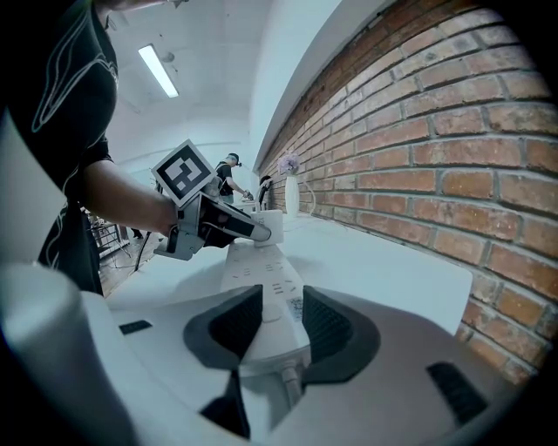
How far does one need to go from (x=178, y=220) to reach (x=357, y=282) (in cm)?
25.9

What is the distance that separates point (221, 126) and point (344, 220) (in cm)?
330.6

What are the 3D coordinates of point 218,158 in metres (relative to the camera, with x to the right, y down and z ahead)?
(-1.352, -1.418, 2.612)

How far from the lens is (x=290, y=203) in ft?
2.228

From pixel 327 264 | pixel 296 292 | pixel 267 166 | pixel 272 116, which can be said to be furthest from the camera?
pixel 267 166

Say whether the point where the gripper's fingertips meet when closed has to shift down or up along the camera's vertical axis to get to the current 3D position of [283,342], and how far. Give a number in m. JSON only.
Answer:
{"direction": "down", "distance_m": 0.043}

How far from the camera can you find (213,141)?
97.72 inches

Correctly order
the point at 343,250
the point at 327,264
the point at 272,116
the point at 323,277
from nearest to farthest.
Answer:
the point at 323,277, the point at 327,264, the point at 343,250, the point at 272,116

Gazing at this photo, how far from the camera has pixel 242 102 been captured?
7.879ft

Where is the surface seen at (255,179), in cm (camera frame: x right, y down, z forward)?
(-55.7, -100.3, 291.2)

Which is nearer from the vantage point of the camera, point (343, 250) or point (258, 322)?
point (258, 322)

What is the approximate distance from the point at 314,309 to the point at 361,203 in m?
0.403

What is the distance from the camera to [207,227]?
21.0 centimetres

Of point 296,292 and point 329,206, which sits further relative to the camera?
point 329,206

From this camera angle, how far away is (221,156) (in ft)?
8.592

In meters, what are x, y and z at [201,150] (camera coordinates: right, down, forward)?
(-1.718, -1.611, 2.466)

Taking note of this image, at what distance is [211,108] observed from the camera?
2.258 metres

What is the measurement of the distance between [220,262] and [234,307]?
19.5 centimetres

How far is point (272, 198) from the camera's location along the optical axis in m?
1.683

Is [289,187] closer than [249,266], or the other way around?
[249,266]

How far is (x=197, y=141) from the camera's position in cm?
238.6

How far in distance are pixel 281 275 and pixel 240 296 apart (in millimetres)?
63

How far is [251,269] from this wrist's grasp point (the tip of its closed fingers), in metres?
0.054

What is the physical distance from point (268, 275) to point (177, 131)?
374.0 cm

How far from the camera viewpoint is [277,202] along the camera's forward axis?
4.794ft

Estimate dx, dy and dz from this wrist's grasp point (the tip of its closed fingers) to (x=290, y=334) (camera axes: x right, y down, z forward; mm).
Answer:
(17, 41, -15)

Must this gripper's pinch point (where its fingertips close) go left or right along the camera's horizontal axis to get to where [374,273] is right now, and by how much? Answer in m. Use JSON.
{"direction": "right", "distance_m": 0.162}
